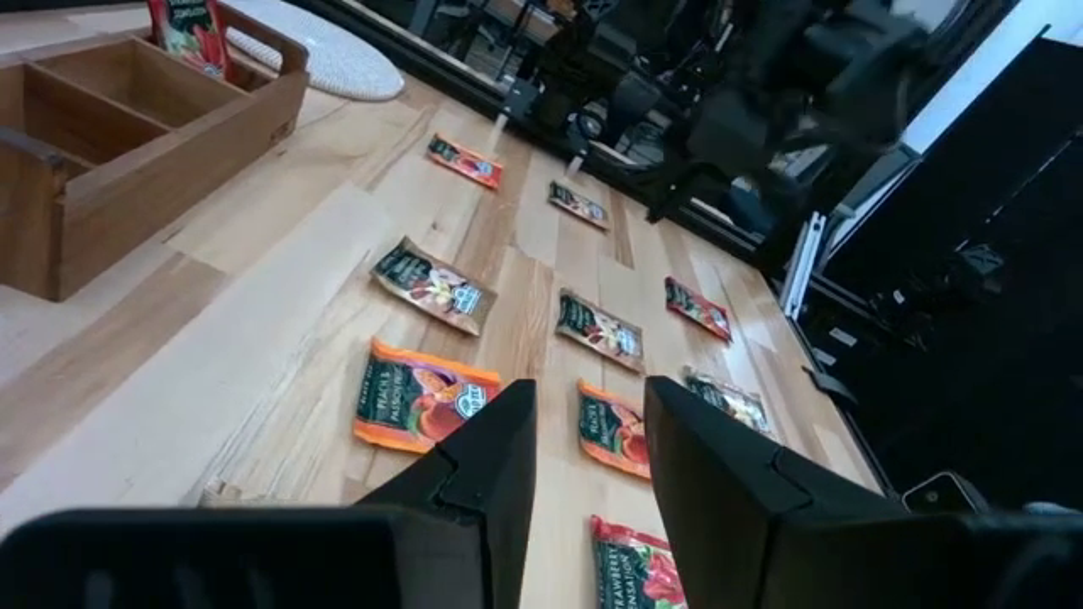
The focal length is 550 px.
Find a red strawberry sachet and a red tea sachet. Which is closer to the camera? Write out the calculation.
Red strawberry sachet: at (686, 301), depth: about 55.0 cm
Red tea sachet: at (186, 31), depth: about 33.6 cm
Compare the depths: 33.6 < 55.0
Answer: red tea sachet
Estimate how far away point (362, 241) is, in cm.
35.9
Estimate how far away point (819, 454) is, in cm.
45.2
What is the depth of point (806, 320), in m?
0.801
